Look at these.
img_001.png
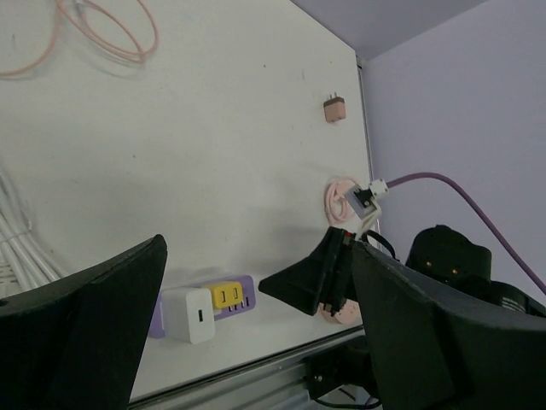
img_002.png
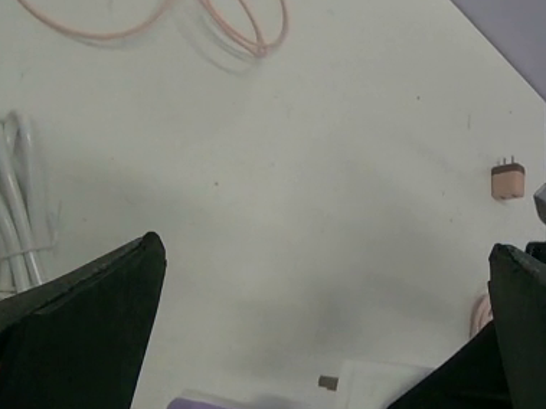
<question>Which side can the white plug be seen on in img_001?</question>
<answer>left</answer>
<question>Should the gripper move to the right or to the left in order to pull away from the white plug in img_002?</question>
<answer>left</answer>
